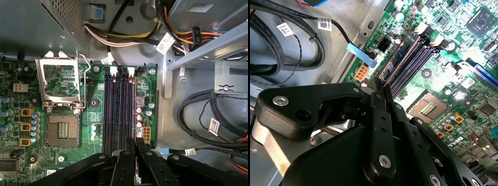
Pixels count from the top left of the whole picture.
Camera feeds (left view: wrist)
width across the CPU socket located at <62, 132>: 1.6 inches
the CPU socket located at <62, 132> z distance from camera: 7.6 inches
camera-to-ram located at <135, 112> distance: 7.5 inches
